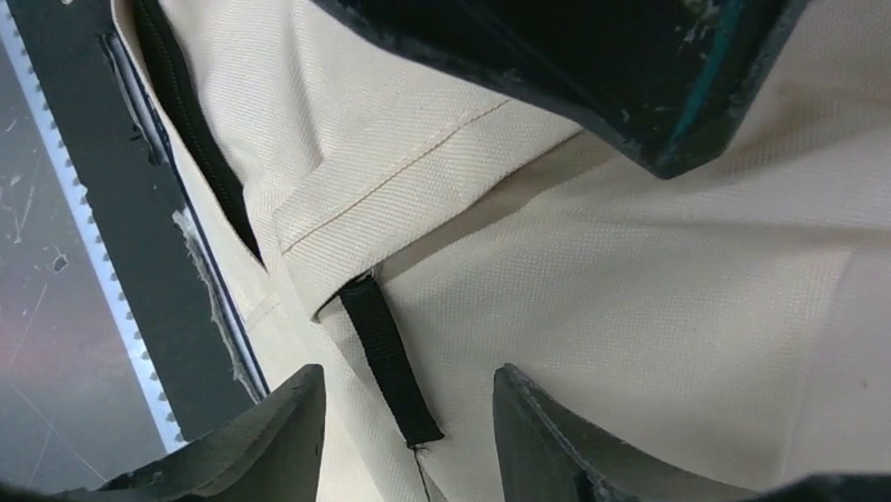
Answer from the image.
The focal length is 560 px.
Query: How far ahead along the tool axis is the black zipper located at (165, 63) from the TCP? Tell me briefly.
Result: 0.102 m more.
Query: Figure out the distance from the fingertips to the black strap located at (362, 296). Tell me briefly.
Result: Roughly 0.024 m.
Query: What left-right shift would put the TCP in line with the black zipper located at (165, 63)? Tell me briefly.
Result: 0.083 m to the left, approximately.
